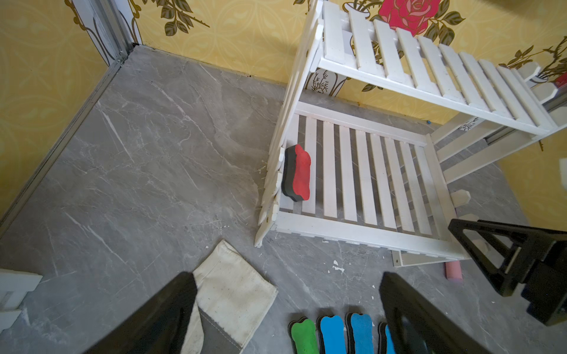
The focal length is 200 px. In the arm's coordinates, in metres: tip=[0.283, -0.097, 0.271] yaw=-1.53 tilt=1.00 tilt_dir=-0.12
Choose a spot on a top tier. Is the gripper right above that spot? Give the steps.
Top tier: at (495, 96)
Going straight down, the gripper lands at: (246, 288)
Gap right in the image ≈ 0.216 m
Gap up in the image ≈ 0.157 m
Image right, in the arm's axes = (cos(yaw), sin(yaw)) = (cos(-1.53), sin(-1.53)) = (0.041, -0.999)
Image up, in the arm's axes = (-sin(yaw), cos(yaw)) = (0.999, 0.041)
Move = gap right × image right + gap up × image up = 0.216 × (0.041, -0.999) + 0.157 × (0.999, 0.041) = (0.166, -0.209) m
Goal = tip + move = (0.283, -0.097) + (0.166, -0.209) = (0.449, -0.306) m
Length of the move = √(0.166² + (-0.209)²) = 0.267 m
Lined up (within 0.02 m)? 0.267 ≥ 0.02, so no
